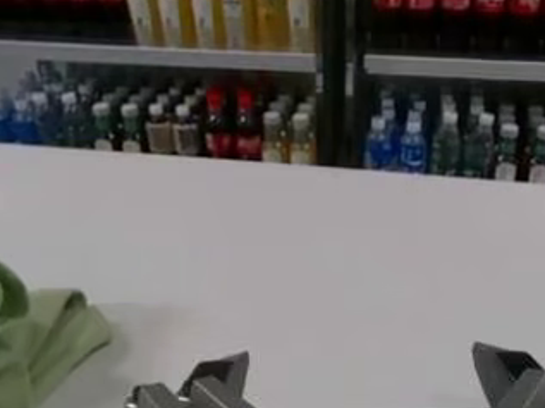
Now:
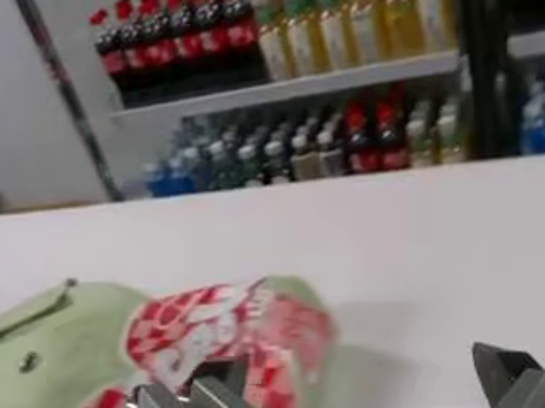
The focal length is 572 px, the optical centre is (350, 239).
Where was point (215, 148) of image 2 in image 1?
[68, 99]
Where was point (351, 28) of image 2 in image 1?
[222, 10]
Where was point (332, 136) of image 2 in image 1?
[190, 111]
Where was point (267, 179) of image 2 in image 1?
[118, 142]
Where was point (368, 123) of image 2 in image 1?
[227, 105]
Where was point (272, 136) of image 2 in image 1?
[130, 99]
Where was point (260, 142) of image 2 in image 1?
[117, 101]
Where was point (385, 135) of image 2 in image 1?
[242, 120]
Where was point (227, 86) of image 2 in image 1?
[87, 39]
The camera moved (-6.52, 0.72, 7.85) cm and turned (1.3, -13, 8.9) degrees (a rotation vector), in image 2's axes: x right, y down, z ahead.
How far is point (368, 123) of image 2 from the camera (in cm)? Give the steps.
Match in image 1: (227, 105)
Lens distortion: small
Corrected for the turn = (227, 105) rotated by (-1.3, 13, -8.9) degrees = (341, 132)
Parallax in x = 341 - 368 = -27 px
Pixels from centre = 341 - 350 = -9 px
Depth = (focal length * move right - pixels from centre * move ahead) / parallax = (572 * (-6.52) - (-9) * 7.85) / (-27) = (-3729.44 - (-70.65)) / (-27) = -3658.79 / (-27) = 135.5 cm
